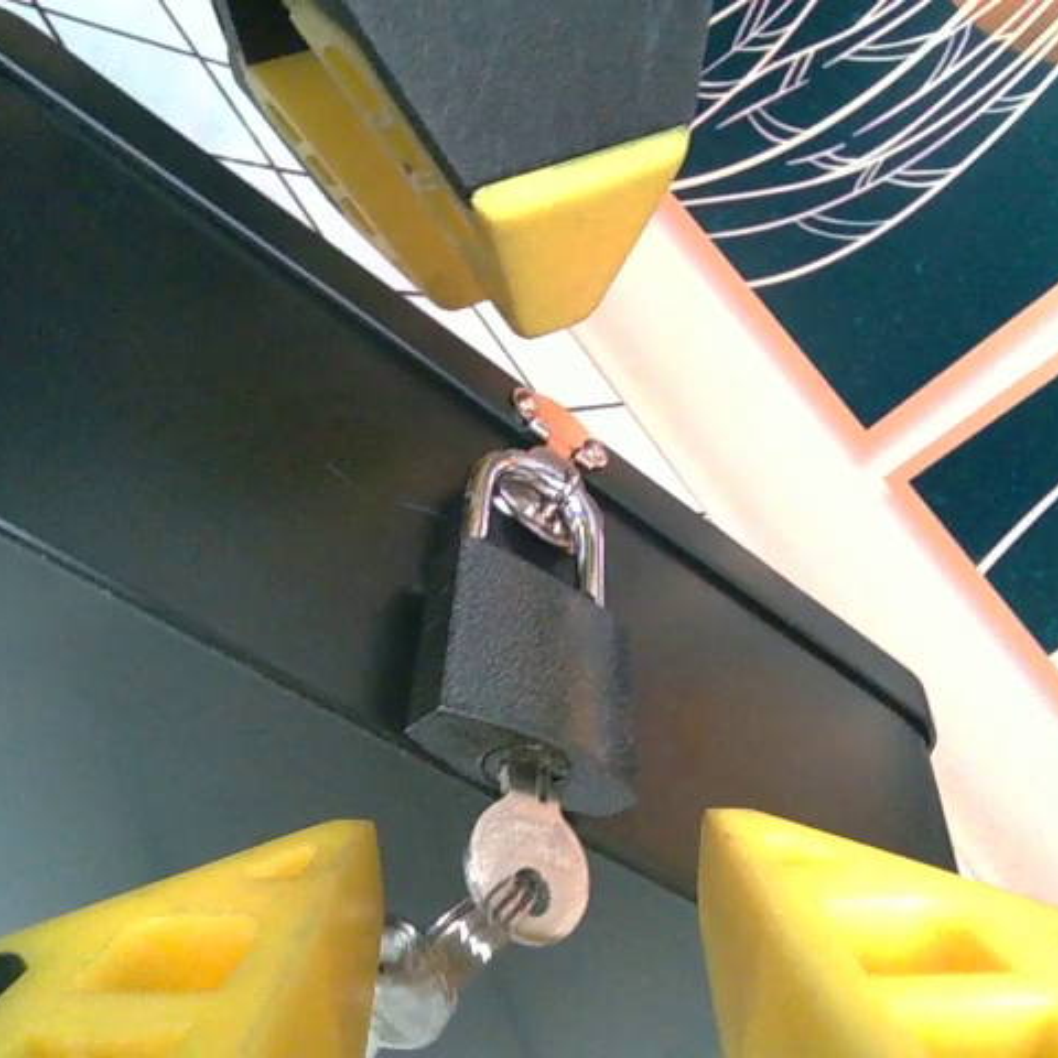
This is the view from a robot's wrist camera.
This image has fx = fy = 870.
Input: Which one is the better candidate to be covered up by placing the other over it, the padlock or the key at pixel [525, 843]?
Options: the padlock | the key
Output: the key
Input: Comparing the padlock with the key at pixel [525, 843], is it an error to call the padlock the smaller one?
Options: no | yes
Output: yes
